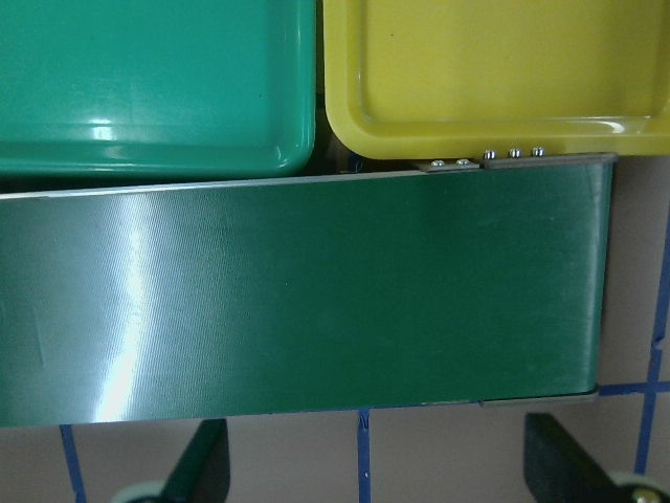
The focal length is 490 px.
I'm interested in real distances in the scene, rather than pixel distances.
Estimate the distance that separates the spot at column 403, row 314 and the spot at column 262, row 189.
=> 11.6 cm.
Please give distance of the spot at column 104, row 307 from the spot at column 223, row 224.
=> 9.3 cm.
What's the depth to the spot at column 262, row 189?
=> 28.3 cm.
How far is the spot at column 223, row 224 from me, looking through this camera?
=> 28.8 cm.
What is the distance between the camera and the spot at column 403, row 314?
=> 30.5 cm.
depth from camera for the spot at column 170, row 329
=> 30.6 cm.
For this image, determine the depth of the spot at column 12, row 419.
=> 32.2 cm.
